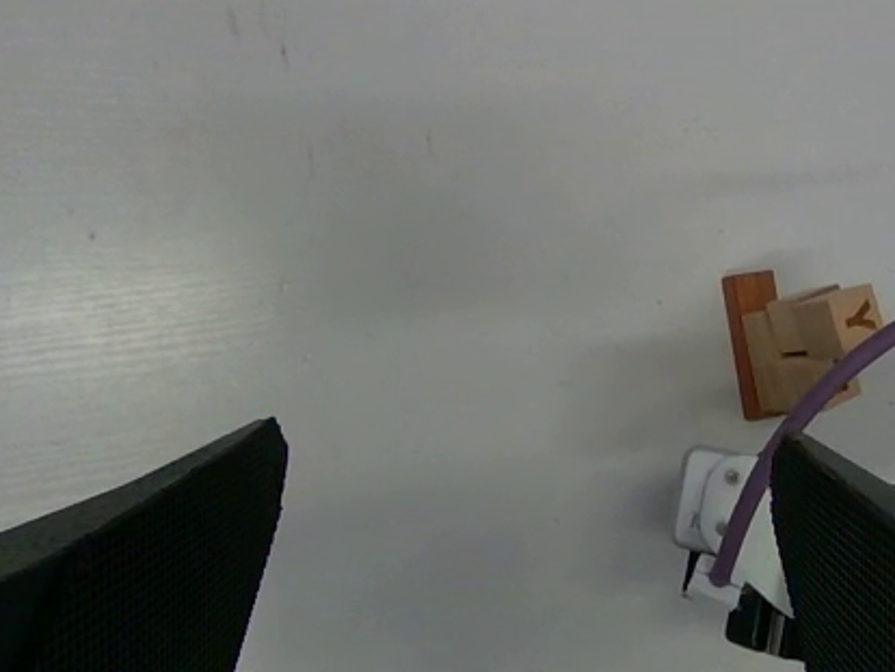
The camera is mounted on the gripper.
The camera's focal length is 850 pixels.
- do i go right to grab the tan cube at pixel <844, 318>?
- yes
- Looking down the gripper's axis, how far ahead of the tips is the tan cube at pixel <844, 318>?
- around 0.20 metres
